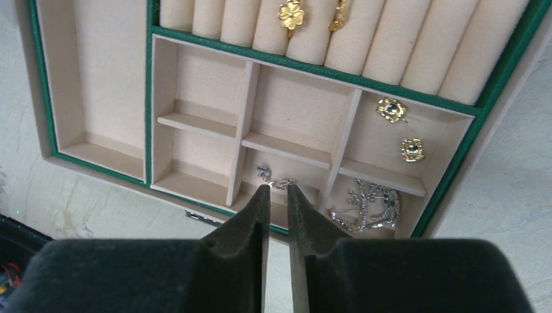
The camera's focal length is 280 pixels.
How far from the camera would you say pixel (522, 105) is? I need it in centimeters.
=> Roughly 15.6 centimeters
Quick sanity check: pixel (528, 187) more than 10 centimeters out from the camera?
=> Yes
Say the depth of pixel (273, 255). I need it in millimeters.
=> Roughly 241 millimeters
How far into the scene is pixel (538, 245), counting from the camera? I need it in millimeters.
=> Roughly 185 millimeters
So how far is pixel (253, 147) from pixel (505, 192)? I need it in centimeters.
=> Roughly 16.2 centimeters
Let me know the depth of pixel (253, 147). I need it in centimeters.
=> Roughly 14.2 centimeters
